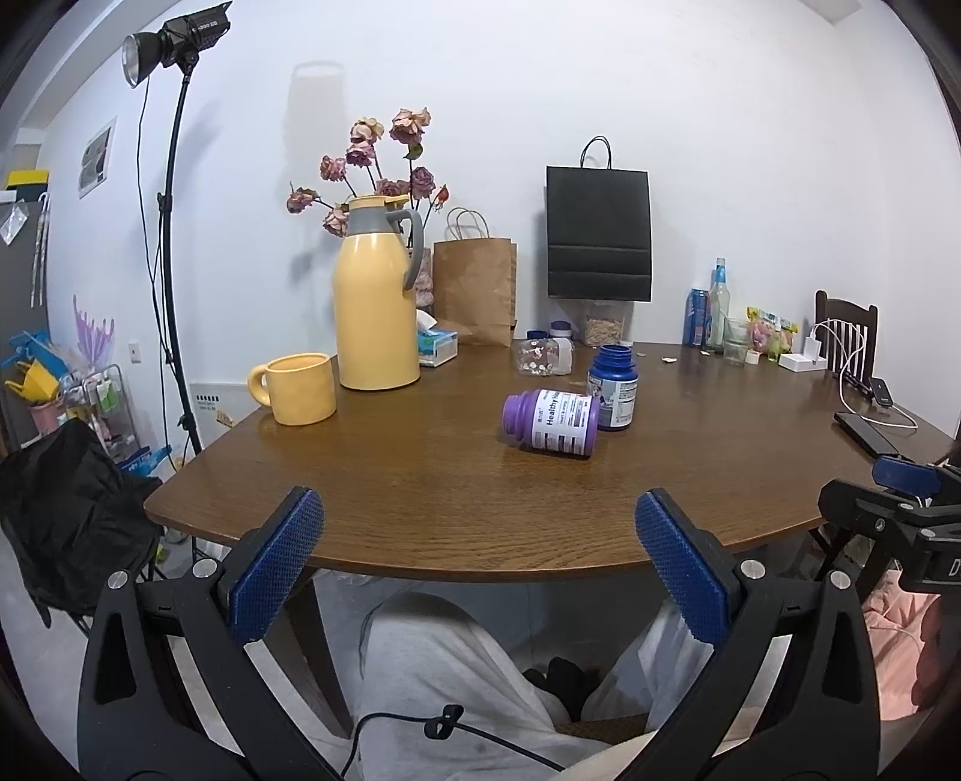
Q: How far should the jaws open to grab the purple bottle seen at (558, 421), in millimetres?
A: Roughly 60 millimetres
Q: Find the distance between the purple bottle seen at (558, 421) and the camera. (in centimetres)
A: Roughly 35.4 centimetres
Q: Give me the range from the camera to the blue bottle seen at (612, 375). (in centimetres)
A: Roughly 40.9 centimetres
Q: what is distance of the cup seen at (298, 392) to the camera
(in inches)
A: Roughly 16.8 inches
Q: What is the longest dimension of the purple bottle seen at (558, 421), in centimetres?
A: Roughly 9.8 centimetres
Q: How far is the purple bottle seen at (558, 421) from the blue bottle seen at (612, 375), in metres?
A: Roughly 0.105 metres
